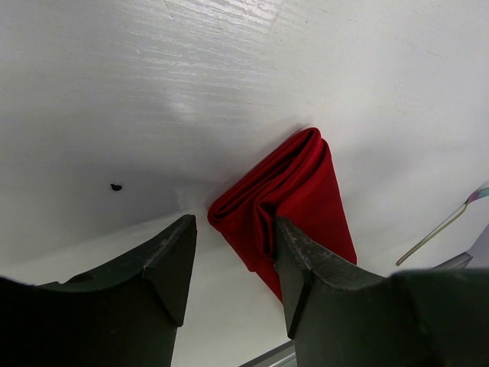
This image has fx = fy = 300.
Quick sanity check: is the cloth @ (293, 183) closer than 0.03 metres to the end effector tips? no
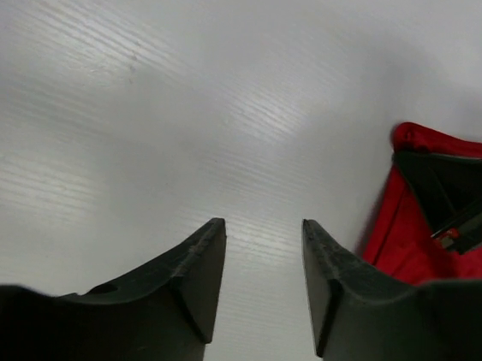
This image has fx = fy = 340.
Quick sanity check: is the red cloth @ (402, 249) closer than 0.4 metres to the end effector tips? yes
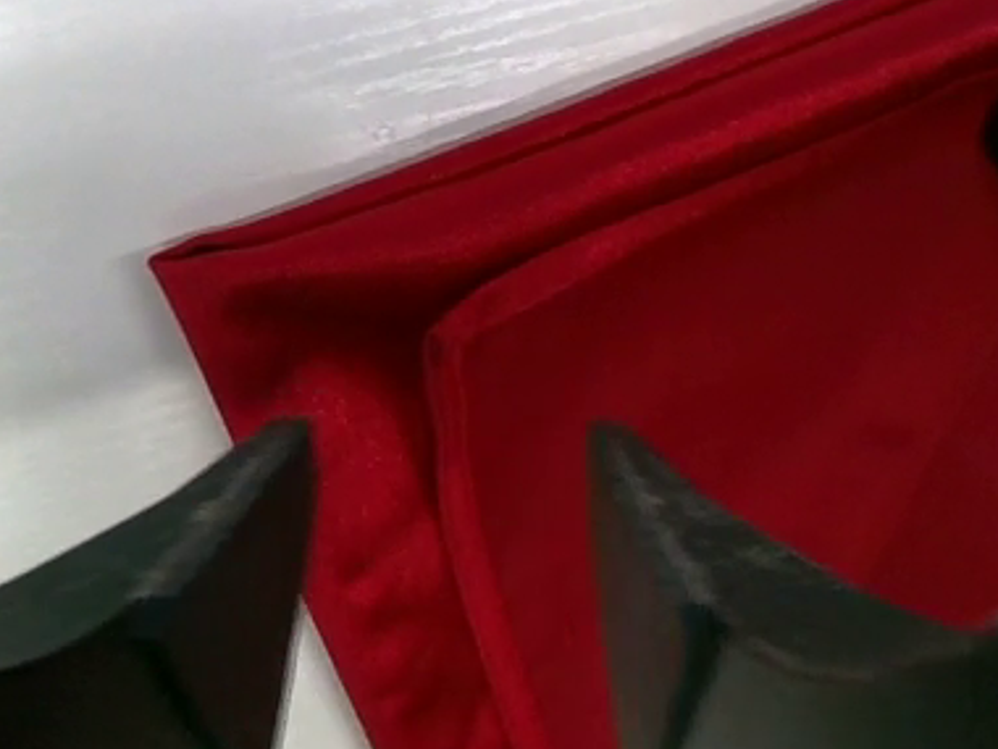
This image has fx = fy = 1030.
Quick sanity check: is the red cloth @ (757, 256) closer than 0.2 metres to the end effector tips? yes
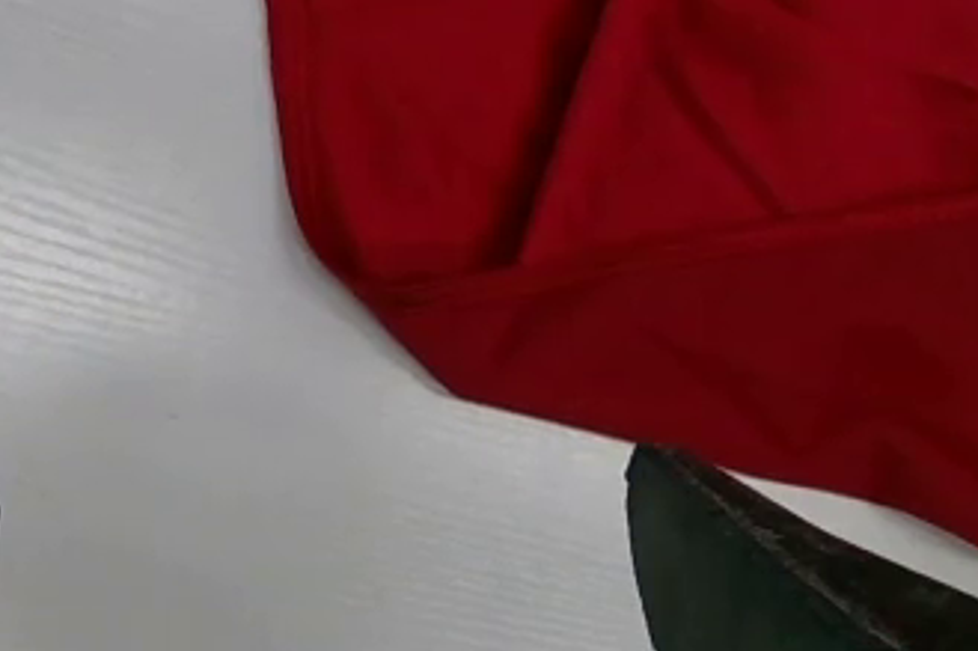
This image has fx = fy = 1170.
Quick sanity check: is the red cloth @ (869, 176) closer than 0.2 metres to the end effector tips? no
